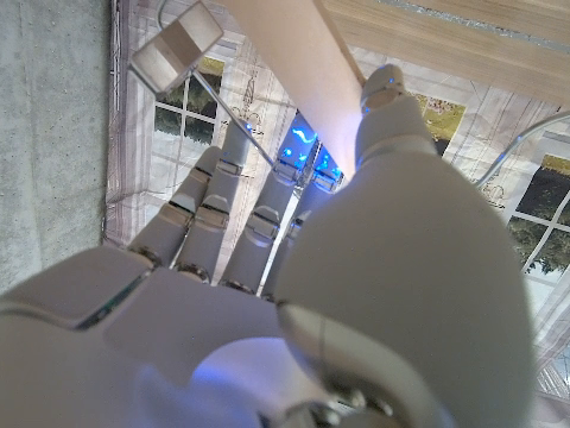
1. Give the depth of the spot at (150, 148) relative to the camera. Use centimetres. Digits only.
70.1
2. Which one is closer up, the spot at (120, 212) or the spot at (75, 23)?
spot at (75, 23)
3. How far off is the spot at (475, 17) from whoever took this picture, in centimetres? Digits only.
33.0
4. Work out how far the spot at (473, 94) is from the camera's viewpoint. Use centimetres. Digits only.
60.7
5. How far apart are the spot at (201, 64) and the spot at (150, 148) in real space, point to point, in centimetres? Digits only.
24.7
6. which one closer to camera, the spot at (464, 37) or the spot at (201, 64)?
spot at (464, 37)
